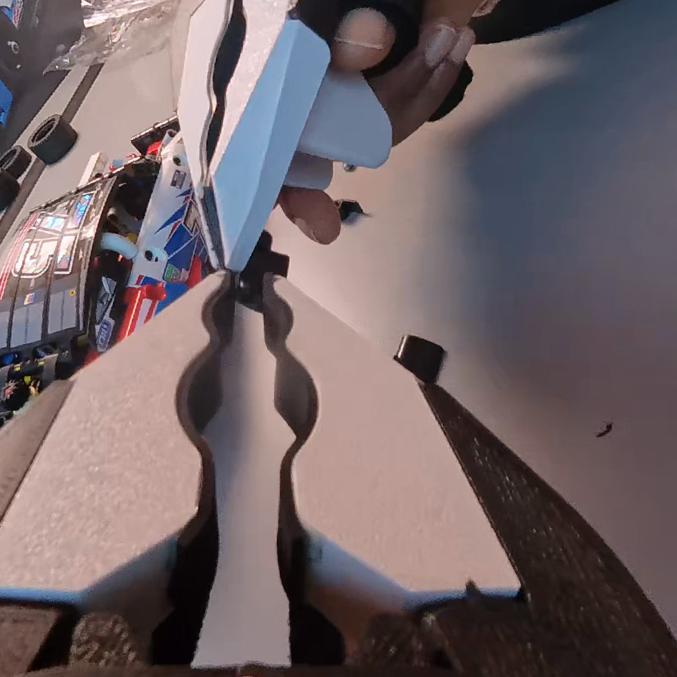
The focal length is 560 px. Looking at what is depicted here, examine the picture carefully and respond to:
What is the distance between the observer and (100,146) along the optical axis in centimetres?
45.2

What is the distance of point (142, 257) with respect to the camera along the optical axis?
0.800 feet

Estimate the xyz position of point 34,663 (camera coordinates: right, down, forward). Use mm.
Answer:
(-32, 34, 54)

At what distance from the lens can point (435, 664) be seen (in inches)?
2.59

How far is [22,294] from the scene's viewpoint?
235mm

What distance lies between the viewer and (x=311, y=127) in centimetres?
16.1

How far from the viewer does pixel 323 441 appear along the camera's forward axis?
0.085 metres

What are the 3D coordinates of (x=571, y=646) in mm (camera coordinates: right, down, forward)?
(24, 33, 65)

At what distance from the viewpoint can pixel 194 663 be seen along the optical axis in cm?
18.5

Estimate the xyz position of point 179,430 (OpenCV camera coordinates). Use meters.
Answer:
(-0.025, 0.014, 0.083)

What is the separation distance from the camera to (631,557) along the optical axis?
157 millimetres

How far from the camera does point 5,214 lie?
1.555 ft
